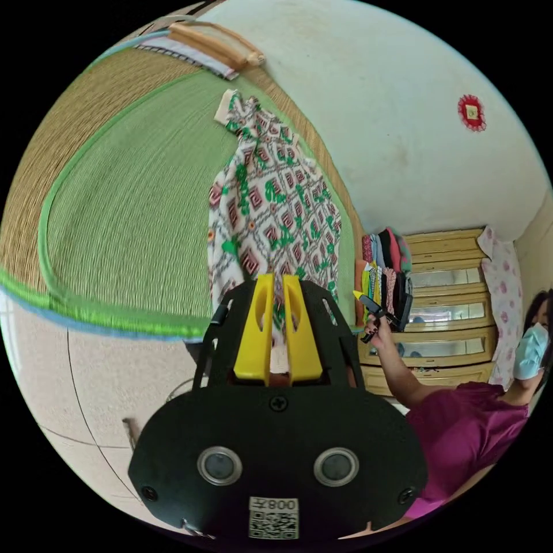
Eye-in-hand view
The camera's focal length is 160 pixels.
> What's the range from the camera to the spot at column 342, row 402?
46 mm
> The spot at column 239, row 241 — depth?
278 mm
> Is the spot at column 408, row 353 nearer than 700 mm to the camera or not? Write 1 for yes and 0 for no.
0
> Pick the farther one: the spot at column 309, row 369 or the spot at column 231, row 424.
the spot at column 309, row 369
> For this image, is the spot at column 241, row 393 less than 100 mm away from the camera? Write 1 for yes and 0 for no.
1
> The spot at column 295, row 409 is how far from the camera?
45 mm
